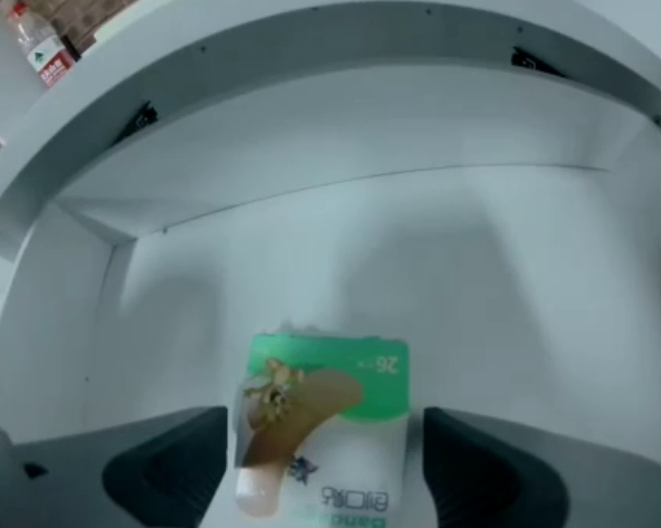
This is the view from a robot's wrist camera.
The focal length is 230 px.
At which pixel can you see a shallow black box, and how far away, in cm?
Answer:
I can't spot any shallow black box.
